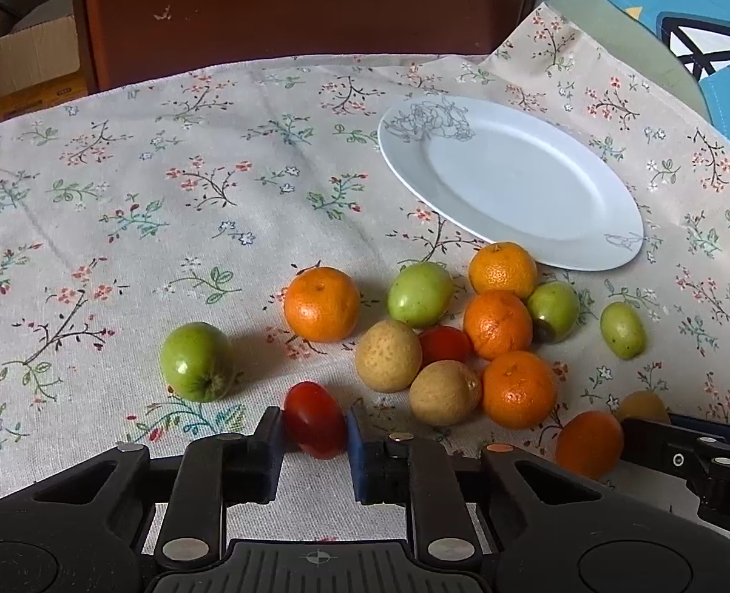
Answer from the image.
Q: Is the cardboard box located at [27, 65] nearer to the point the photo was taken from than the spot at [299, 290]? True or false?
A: false
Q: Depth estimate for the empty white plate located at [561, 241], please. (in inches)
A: approximately 10.2in
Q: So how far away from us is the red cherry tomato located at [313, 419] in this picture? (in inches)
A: approximately 6.0in
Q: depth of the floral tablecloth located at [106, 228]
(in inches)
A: approximately 8.6in
